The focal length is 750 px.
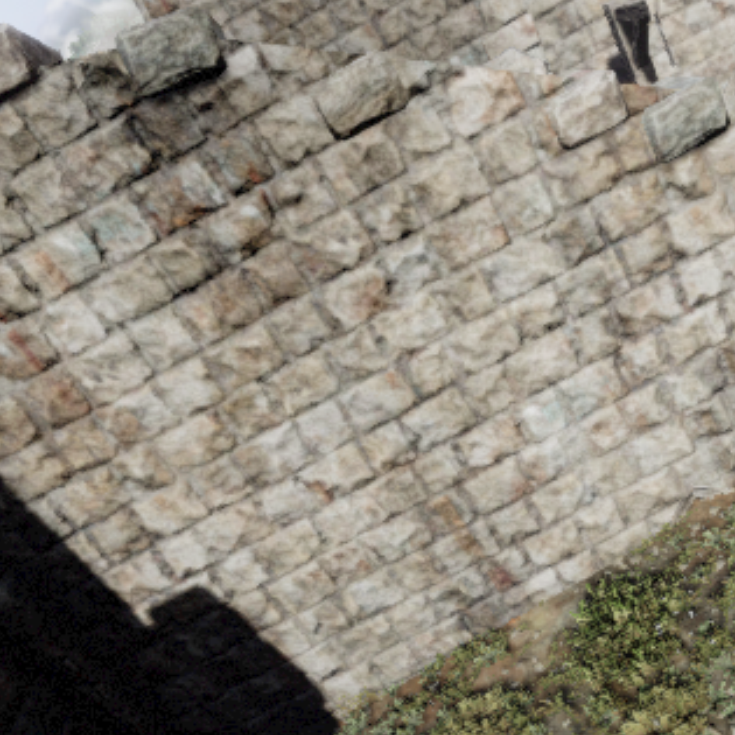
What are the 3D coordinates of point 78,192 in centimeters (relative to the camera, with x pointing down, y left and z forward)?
(-139, 227, 662)

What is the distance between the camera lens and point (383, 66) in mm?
6194

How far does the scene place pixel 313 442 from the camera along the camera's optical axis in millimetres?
7277

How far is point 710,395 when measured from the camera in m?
7.13

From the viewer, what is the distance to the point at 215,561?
7702 mm

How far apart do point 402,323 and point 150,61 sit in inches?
111

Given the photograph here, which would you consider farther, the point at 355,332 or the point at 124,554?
the point at 124,554

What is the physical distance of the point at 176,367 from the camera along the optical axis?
7067mm

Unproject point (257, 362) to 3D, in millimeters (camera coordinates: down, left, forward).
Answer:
(-24, 934, 7035)

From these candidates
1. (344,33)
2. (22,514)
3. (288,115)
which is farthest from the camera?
(344,33)

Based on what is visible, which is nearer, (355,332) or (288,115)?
(288,115)

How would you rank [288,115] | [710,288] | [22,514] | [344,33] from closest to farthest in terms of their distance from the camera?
[288,115], [710,288], [22,514], [344,33]

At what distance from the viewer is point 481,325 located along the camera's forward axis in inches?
272

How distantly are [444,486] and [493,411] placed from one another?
3.03 ft

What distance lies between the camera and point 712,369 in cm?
704

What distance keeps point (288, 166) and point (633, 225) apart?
10.1ft

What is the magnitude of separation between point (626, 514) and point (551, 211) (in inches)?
130

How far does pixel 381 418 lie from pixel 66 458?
9.47 feet

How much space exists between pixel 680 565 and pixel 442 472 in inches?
101

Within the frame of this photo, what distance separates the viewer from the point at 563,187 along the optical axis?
6520 millimetres

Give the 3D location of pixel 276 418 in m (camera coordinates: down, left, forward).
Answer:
(0.50, 0.79, 7.21)

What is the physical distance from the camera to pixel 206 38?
20.2 feet
